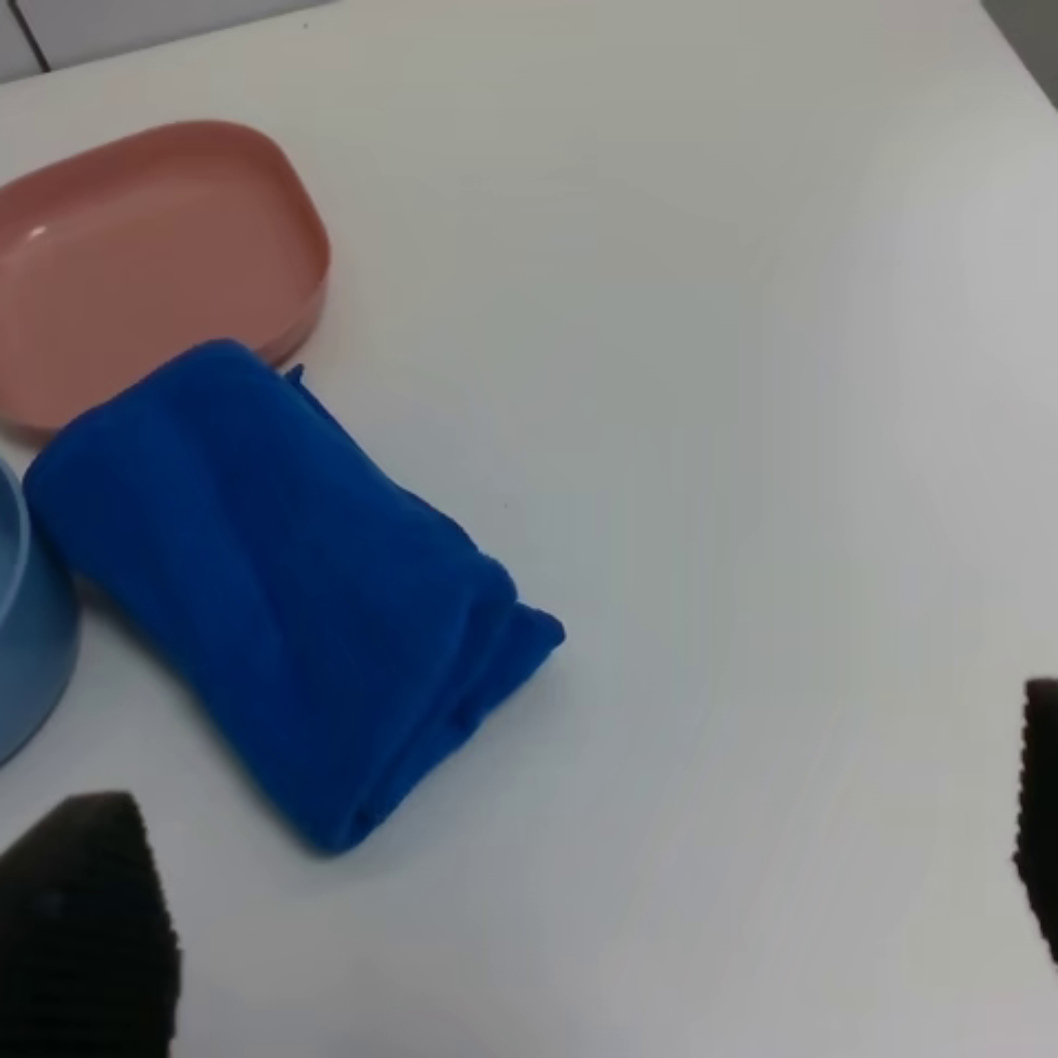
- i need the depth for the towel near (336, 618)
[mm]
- 359 mm
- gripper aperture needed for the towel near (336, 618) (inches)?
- 3.1 in
